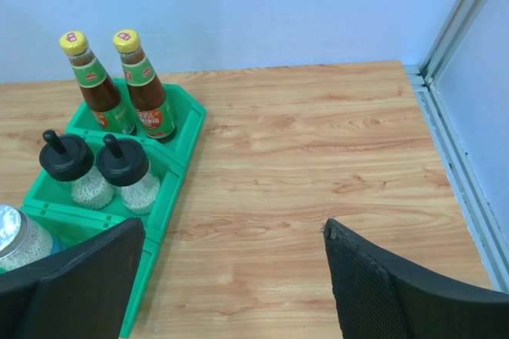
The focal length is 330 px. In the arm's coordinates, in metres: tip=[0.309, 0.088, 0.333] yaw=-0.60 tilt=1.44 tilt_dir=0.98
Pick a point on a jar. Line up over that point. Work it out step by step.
Jar: at (6, 239)
Spot straight below the gripper: (251, 335)
Error right in the image: about -0.238 m
Error up in the image: about 0.064 m
Image right, in the arm's axes = (cos(yaw), sin(yaw)) = (cos(-0.60), sin(-0.60)) = (0.825, -0.565)
Image up, in the arm's axes = (-sin(yaw), cos(yaw)) = (0.565, 0.825)
Move = error right * image right + error up * image up = -0.238 * (0.825, -0.565) + 0.064 * (0.565, 0.825) = (-0.160, 0.187) m
New position = tip + move = (0.309, 0.088) + (-0.160, 0.187) = (0.149, 0.275) m
Length of the move = sqrt((-0.160)^2 + 0.187^2) = 0.246 m
Lined up before the move (within 0.02 m)? 0.246 >= 0.02, so no
